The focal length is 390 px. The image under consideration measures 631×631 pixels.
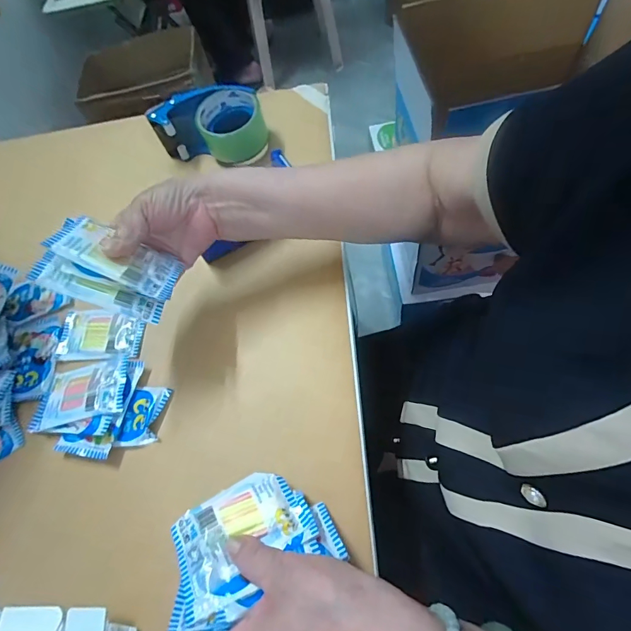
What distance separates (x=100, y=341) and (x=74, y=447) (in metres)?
0.124

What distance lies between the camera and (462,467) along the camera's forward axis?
0.331 meters

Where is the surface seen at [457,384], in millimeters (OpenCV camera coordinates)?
(145, 71, 398)

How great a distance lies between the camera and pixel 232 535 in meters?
0.311

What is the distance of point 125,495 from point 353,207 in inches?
14.16

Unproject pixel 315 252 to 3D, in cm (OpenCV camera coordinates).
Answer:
(0.0, -7.5, 46.3)

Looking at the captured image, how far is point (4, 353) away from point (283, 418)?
1.102 ft

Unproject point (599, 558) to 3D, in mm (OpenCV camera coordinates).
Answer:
(155, 133, 213)

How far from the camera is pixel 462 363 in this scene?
15.85 inches

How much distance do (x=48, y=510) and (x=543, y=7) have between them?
90.6 cm

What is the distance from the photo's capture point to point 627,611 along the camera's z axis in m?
0.197

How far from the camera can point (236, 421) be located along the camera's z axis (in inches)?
15.97

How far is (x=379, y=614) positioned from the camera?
0.812ft

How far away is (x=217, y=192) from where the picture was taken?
373 millimetres

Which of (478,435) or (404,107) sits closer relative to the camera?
(478,435)

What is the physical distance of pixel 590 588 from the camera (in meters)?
0.214

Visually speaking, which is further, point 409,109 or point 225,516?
point 409,109

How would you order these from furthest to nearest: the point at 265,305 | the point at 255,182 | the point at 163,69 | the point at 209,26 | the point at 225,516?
the point at 209,26 → the point at 163,69 → the point at 265,305 → the point at 255,182 → the point at 225,516

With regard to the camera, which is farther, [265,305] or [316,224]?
[265,305]

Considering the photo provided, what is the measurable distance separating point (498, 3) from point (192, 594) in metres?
0.803

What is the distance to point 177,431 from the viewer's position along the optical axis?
1.322 ft

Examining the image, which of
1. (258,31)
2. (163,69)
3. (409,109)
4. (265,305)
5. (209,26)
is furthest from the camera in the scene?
(209,26)

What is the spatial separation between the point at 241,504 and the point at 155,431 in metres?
0.133
